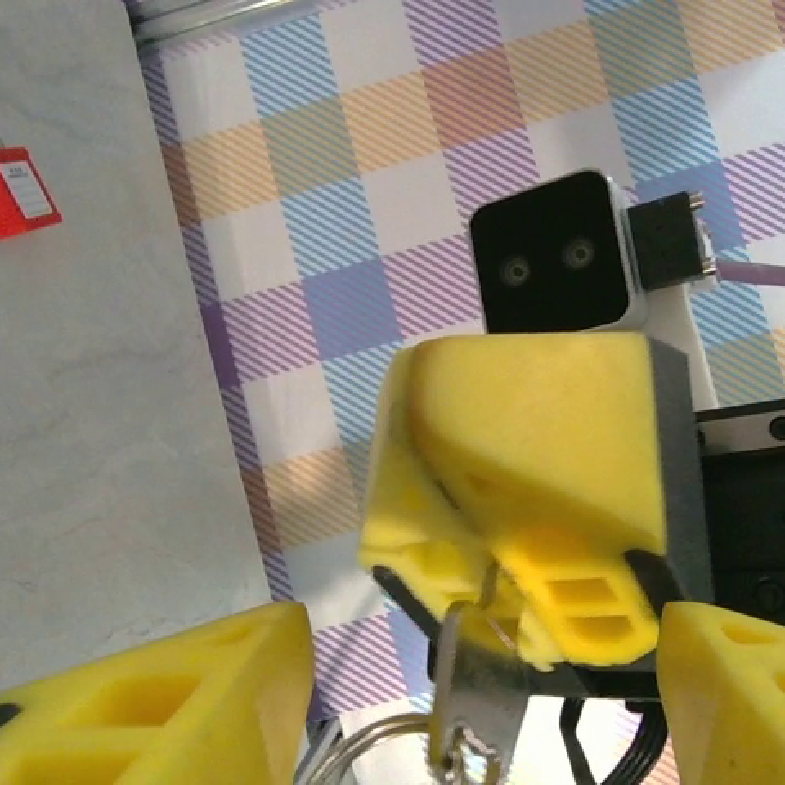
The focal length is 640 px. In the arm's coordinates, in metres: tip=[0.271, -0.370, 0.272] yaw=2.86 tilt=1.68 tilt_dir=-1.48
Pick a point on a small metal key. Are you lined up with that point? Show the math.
Small metal key: at (476, 695)
Spot straight below the gripper: (485, 637)
Error right in the image ≈ 0.012 m
Error up in the image ≈ 0.009 m (measured parallel to the ground, though from here the point appears below the landing spot)
Image right, in the arm's axes = (cos(yaw), sin(yaw)) = (cos(2.86), sin(2.86)) = (-0.961, 0.278)
Image up, in the arm's axes = (-sin(yaw), cos(yaw)) = (-0.278, -0.961)
Move = error right × image right + error up × image up = 0.012 × (-0.961, 0.278) + 0.009 × (-0.278, -0.961) = (-0.014, -0.005) m
Goal = tip + move = (0.271, -0.370) + (-0.014, -0.005) = (0.257, -0.375) m
Distance to move = √((-0.014)² + (-0.005)²) = 0.015 m
Lined up (within 0.02 m)? 0.015 < 0.02, so yes
